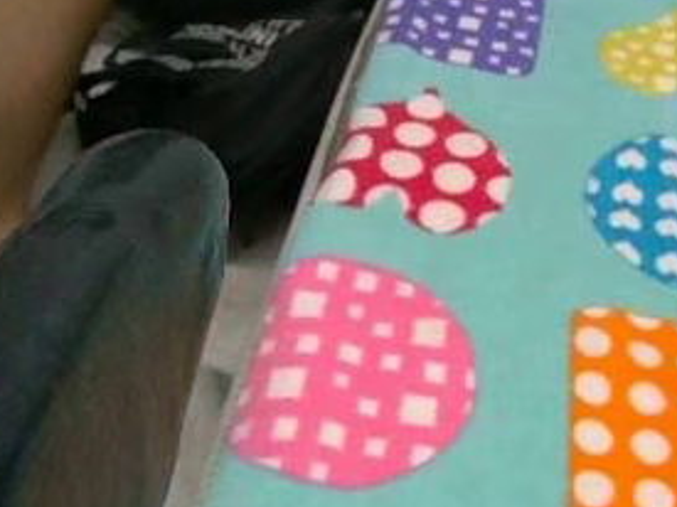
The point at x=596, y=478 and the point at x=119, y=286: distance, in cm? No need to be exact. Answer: The distance is about 43 centimetres.
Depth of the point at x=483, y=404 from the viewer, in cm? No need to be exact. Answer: It's roughly 49 centimetres from the lens.
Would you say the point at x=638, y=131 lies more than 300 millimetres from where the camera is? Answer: yes
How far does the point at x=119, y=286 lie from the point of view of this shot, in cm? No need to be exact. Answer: About 7 centimetres from the camera.
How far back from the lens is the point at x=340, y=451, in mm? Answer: The camera is 471 millimetres from the point at x=340, y=451.
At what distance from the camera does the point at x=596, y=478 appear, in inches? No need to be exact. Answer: 18 inches.
